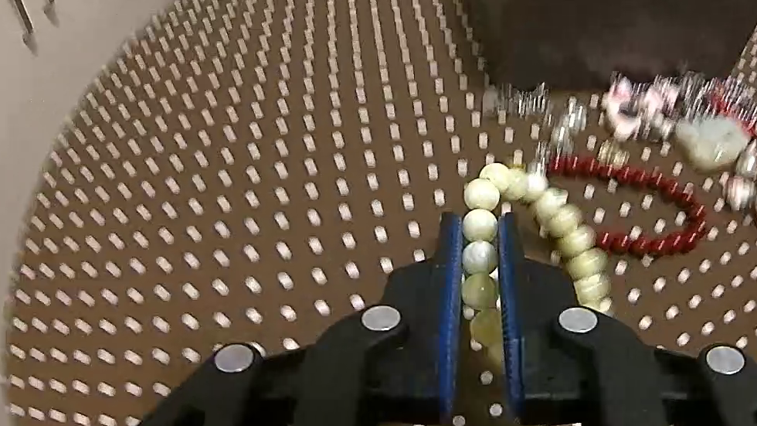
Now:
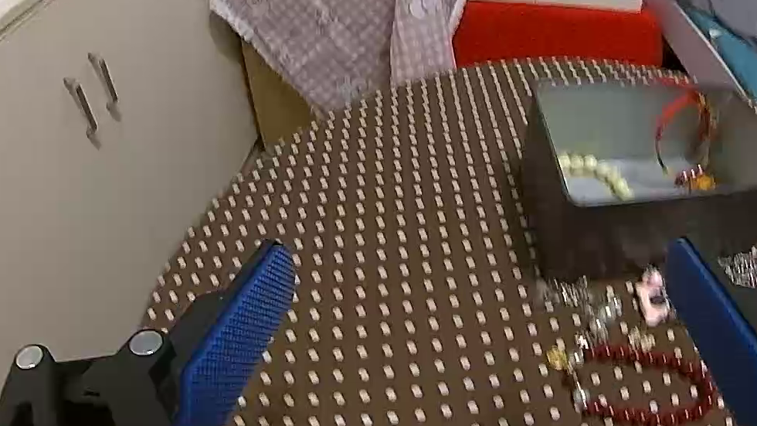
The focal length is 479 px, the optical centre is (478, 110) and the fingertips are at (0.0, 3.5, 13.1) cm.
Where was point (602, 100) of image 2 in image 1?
out of view
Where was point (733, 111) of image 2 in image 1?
out of view
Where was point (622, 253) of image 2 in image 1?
[585, 65]
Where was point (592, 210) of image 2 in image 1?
out of view
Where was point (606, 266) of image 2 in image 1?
[567, 79]
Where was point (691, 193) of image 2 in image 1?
out of view
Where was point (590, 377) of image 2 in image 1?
[554, 193]
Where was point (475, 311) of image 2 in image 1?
[414, 119]
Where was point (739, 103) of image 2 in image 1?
out of view
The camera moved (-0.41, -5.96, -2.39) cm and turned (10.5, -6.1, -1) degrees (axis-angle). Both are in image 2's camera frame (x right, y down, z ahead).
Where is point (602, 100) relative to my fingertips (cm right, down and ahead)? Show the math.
In image 1: out of view, so can't triangulate
Depth ≈ 28.5 cm
Right of the camera = (x - centre x) × depth / focal length = (602 - 478) × 28.5 / 479 = 7.4 cm
Down from the camera = (y - centre y) × depth / focal length = (100 - 110) × 28.5 / 479 = -0.6 cm
Offset = (right, down, depth) - fingertips = (7.4, -0.6, 28.5) - (0.0, 3.5, 13.1) = (7.4, -4.1, 15.4) cm
Would closing now pinch that exact spot? no
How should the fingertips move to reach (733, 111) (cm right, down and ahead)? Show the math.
In image 1: out of view, so can't triangulate
Depth ≈ 28.9 cm
Right of the camera ≈ 17.1 cm
Down from the camera ≈ 0.1 cm
Offset = (right, down, depth) - fingertips = (17.1, 0.1, 28.9) - (0.0, 3.5, 13.1) = (17.1, -3.4, 15.8) cm
Would closing now pinch that exact spot? no
